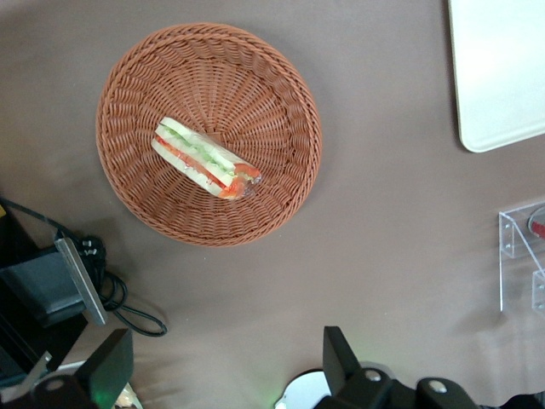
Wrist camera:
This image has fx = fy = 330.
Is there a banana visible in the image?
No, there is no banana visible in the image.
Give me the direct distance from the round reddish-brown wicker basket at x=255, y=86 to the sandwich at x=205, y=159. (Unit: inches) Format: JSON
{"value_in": 4.9}
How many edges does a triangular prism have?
Nine edges
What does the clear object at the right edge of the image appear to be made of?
It appears to be made of transparent plastic.
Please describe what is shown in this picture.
A wrapped sandwich lies in a round wicker basket on a plain grey-brown surface, with a pale tray, a clear plastic object and dark robotic equipment partly visible around the edges.
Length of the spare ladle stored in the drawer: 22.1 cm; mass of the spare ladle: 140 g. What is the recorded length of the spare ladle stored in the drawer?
The recorded length of the spare ladle is 22.1 cm.
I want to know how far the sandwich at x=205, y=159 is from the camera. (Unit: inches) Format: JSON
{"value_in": 16.4}
